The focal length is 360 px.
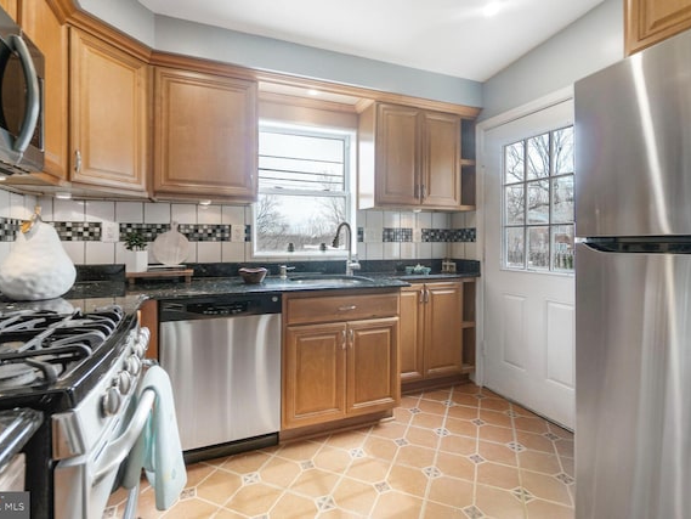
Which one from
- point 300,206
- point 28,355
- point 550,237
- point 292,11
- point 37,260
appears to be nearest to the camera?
point 28,355

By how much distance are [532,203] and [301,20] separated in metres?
1.91

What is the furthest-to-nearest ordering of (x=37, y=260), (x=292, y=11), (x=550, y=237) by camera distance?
(x=550, y=237) → (x=292, y=11) → (x=37, y=260)

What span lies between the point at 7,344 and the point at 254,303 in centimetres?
112

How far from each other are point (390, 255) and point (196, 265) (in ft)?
5.12

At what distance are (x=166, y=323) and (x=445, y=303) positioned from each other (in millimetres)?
1983

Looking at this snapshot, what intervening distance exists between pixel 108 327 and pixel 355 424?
66.6 inches

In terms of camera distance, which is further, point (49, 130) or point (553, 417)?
point (553, 417)

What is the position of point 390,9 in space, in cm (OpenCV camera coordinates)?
(25, -141, 204)

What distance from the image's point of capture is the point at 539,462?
1932mm

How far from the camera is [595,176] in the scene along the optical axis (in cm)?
115

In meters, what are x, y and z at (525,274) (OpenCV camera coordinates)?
(1.26, 0.10, 2.58)

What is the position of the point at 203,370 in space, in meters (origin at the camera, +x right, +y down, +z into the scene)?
(-0.73, 0.57, 1.82)

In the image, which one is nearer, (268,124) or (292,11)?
(292,11)

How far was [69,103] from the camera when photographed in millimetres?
1638

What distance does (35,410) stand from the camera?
58 centimetres

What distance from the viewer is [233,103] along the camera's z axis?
86.3 inches

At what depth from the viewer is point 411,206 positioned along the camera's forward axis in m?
2.80

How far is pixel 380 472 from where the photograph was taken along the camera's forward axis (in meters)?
1.84

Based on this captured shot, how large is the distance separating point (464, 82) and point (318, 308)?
7.10ft

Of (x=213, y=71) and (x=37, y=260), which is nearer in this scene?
(x=37, y=260)

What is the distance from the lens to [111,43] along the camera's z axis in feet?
5.88

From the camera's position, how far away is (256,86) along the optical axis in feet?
7.42
